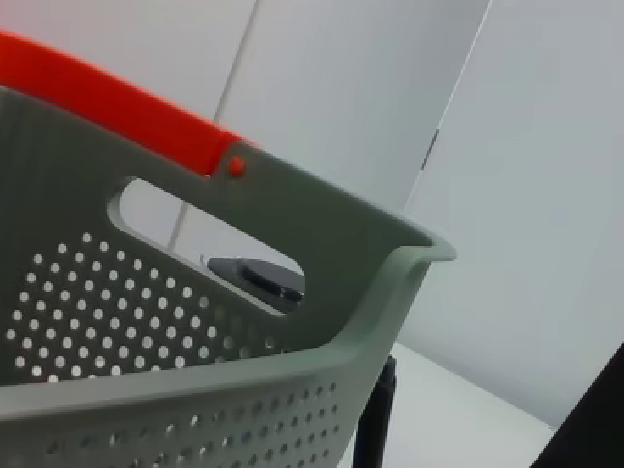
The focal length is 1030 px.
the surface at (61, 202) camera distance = 50.4 centimetres
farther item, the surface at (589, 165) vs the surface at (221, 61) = The surface at (589, 165)
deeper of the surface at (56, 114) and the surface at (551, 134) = The surface at (551, 134)
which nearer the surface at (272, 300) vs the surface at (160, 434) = The surface at (160, 434)
